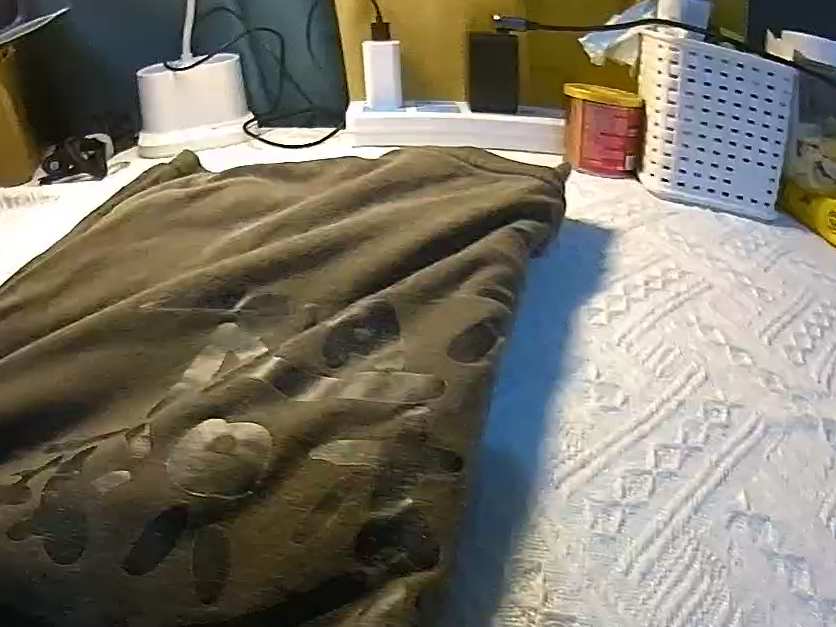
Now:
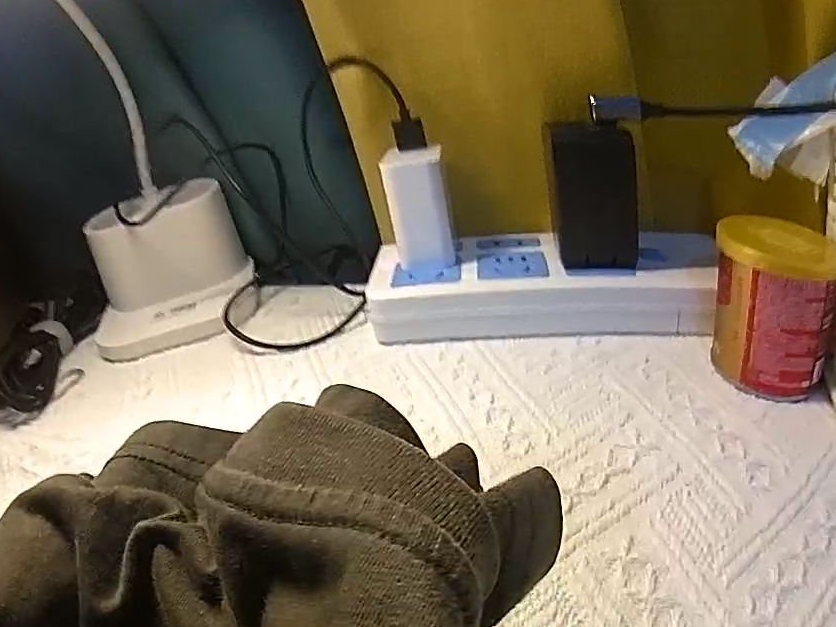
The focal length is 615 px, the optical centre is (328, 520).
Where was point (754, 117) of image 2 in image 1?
[596, 31]
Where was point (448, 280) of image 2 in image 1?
[398, 111]
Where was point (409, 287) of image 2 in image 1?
[374, 112]
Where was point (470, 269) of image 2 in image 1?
[411, 108]
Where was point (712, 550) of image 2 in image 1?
hidden
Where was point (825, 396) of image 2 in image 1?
[635, 176]
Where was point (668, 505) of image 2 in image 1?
hidden
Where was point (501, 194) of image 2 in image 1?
[434, 75]
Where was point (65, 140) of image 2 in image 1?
[129, 14]
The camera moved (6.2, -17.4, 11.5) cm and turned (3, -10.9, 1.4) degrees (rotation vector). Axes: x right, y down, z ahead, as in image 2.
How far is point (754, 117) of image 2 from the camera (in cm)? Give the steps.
In image 1: (596, 31)
Lens distortion: too large to triangulate
Depth by eye ≈ 16.8 cm
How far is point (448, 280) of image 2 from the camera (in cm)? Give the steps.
In image 1: (398, 111)
Lens distortion: too large to triangulate
Depth by eye ≈ 26.3 cm
